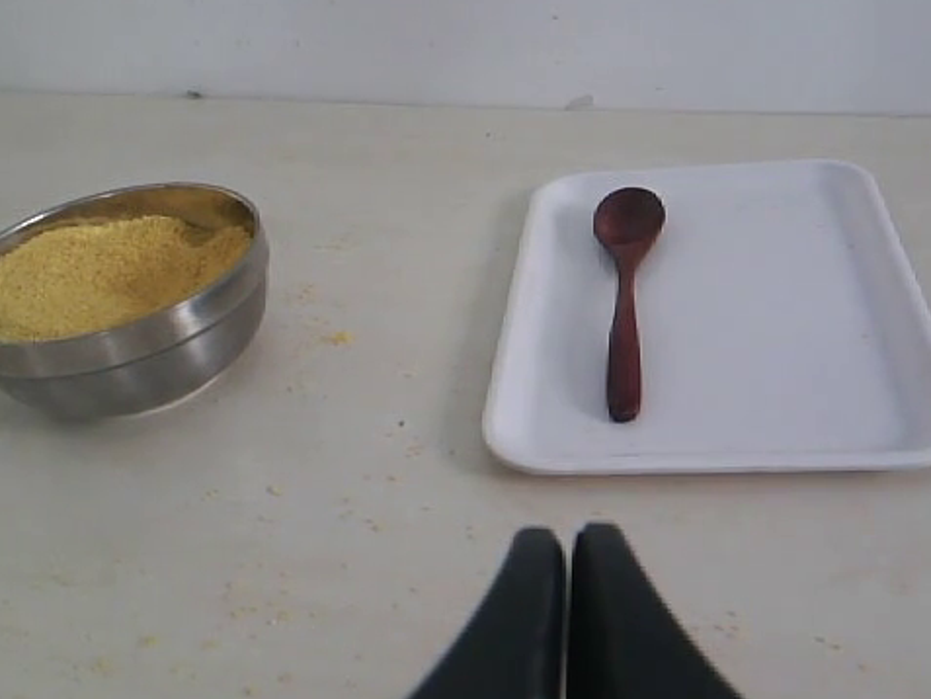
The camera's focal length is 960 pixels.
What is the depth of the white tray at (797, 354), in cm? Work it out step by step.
Real size ≈ 19.6 cm
Opposite edges: (504, 322), (927, 313)
Size in pixels = √((927 − 504)² + (322 − 313)²) = 423 px
Depth = focal length × real size / size in pixels = 960 × 19.6 / 423 = 44.5 cm
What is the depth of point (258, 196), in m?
0.624
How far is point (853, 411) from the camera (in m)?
0.404
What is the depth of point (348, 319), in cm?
49.7
